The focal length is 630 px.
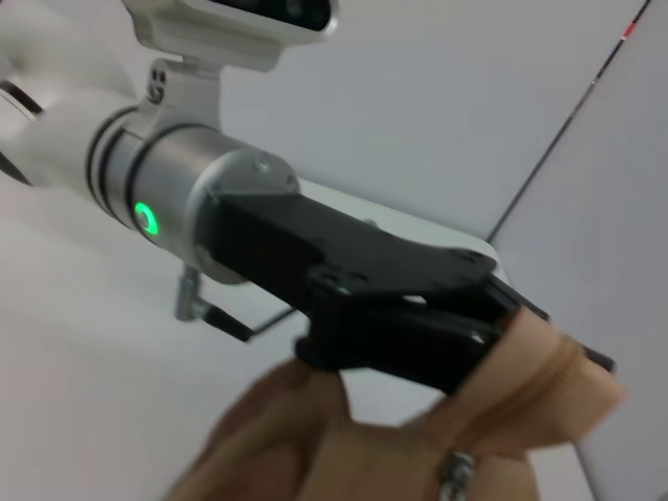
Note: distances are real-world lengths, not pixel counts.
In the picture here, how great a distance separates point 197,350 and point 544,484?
0.300 m

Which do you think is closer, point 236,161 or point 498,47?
point 236,161

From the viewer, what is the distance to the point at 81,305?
0.488m

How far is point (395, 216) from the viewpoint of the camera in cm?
78.1

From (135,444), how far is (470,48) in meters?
0.511

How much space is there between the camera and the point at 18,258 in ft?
1.636

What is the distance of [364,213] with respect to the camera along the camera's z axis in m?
0.756

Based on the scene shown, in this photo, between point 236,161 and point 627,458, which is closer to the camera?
point 236,161

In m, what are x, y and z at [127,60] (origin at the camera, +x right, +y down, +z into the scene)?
(-0.233, -0.210, 0.696)

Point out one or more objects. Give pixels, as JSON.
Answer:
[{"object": "zipper", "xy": [522, 391]}]

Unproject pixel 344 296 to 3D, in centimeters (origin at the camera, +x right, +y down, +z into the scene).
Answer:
(0.1, 1.1, 15.6)

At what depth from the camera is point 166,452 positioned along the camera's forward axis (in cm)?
42.1

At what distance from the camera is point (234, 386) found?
0.485 meters

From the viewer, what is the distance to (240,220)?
21.3cm

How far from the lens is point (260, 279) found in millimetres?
208

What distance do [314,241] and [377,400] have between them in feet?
1.145

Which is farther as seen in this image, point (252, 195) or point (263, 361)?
point (263, 361)

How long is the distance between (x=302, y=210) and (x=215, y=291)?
1.140 feet
